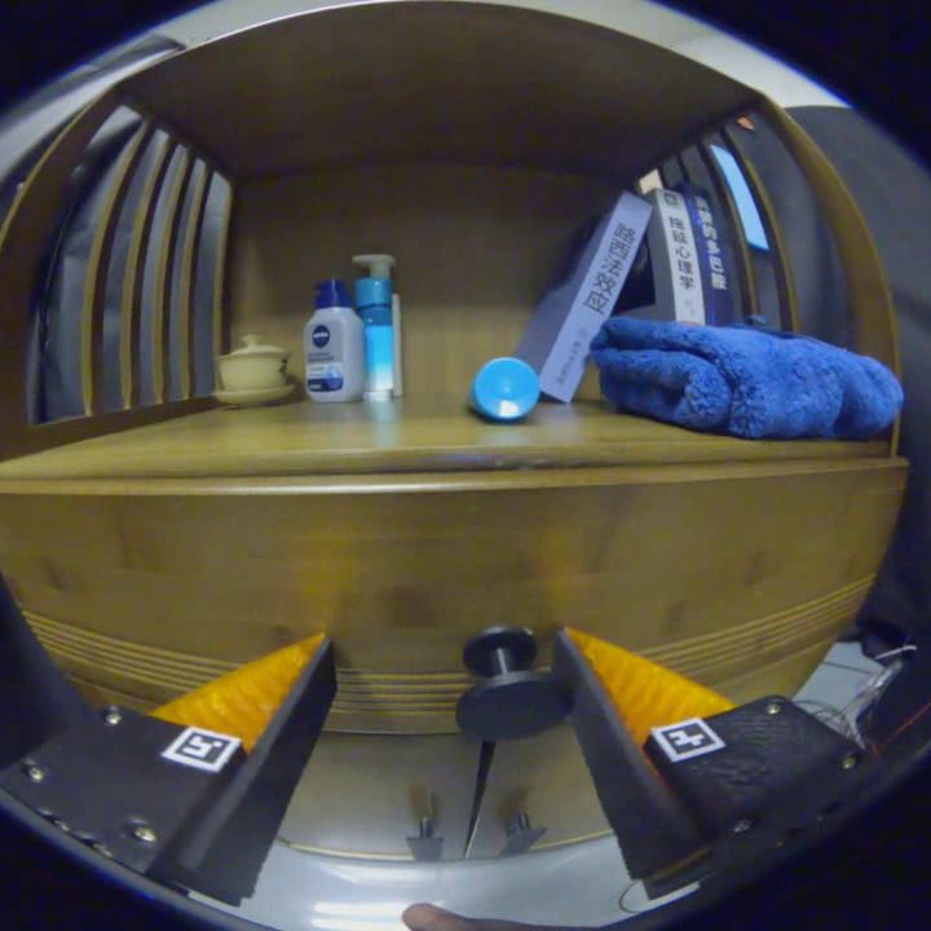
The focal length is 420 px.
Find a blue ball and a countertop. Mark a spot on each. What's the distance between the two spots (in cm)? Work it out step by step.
Blue ball: pixel (504, 388), depth: about 19.9 cm
Countertop: pixel (331, 446), depth: about 14.1 cm
Difference in the image plane: about 7.8 cm
Depth difference = 19.9 - 14.1 = 5.8 cm
Total distance = sqrt(difference in the image plane^2 + depth difference^2) = sqrt(7.8^2 + 5.8^2) = 9.7 cm
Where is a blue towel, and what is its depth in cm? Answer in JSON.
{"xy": [745, 375], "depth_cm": 14.1}
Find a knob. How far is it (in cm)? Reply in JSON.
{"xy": [502, 685], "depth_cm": 11.1}
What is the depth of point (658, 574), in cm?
14.1
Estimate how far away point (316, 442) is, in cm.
15.2
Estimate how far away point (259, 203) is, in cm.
38.3
